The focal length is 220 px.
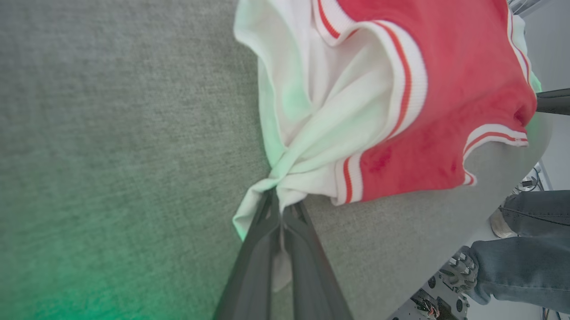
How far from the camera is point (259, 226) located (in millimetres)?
77

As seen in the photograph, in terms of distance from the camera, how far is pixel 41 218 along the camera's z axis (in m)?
0.060

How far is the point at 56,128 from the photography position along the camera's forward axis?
62 millimetres

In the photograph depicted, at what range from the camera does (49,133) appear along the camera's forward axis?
6.2 cm

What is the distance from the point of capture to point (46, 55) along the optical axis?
2.49 inches

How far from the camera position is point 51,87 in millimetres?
63

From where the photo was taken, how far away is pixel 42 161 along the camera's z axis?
62mm
